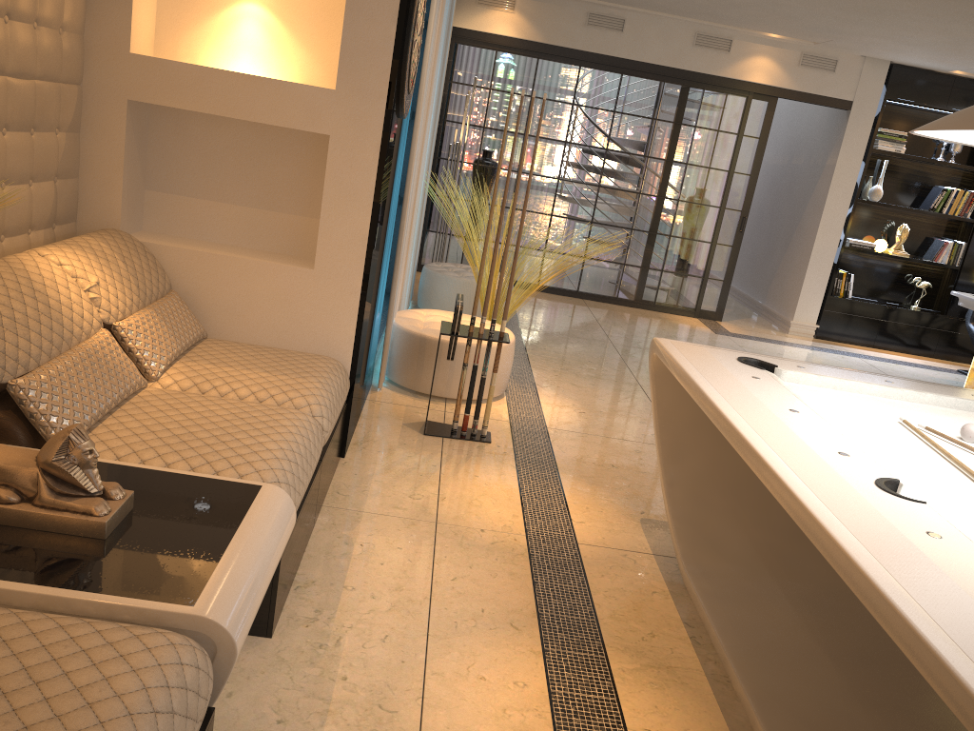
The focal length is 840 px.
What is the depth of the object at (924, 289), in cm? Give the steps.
Edges: (919, 276), (916, 309)
True size ≈ 33.0 cm
Size in the image = √((919 − 916)² + (309 − 276)²) = 33 px
Distance = focal length × true size / size in the image = 840 × 33.0 / 33 = 840.0 cm
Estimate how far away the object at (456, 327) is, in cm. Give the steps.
Edges: (461, 293), (450, 360)
True size ≈ 31.4 cm
Size in the image = √((461 − 450)² + (360 − 293)²) = 68 px
Distance = focal length × true size / size in the image = 840 × 31.4 / 68 = 387.9 cm
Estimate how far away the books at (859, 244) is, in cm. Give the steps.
Edges: (846, 242), (875, 246)
True size ≈ 28.3 cm
Size in the image = √((875 − 846)² + (246 − 242)²) = 29 px
Distance = focal length × true size / size in the image = 840 × 28.3 / 29 = 819.7 cm
